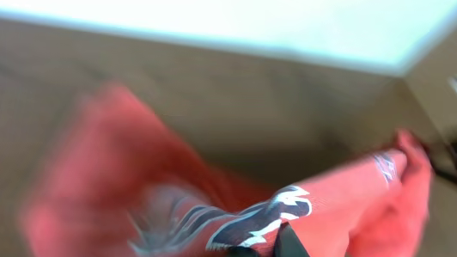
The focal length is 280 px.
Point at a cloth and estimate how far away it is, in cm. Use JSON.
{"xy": [136, 216], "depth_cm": 30.8}
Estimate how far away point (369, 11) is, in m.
0.622
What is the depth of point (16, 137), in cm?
33.2
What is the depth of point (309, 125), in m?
0.588
